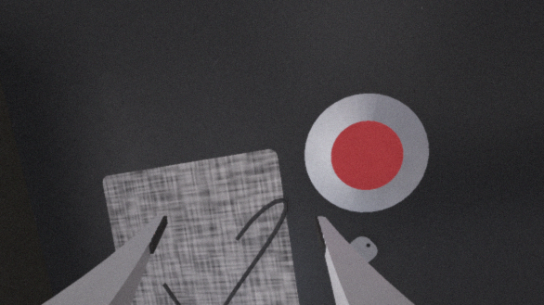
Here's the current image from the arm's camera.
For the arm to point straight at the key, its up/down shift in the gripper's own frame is 0.101 metres down.
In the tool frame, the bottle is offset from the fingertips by 0.056 metres right, 0.039 metres up and 0.008 metres back.
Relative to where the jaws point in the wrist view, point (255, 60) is 0.056 metres up.
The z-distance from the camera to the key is 0.319 metres.
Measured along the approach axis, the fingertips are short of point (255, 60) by 0.205 metres.
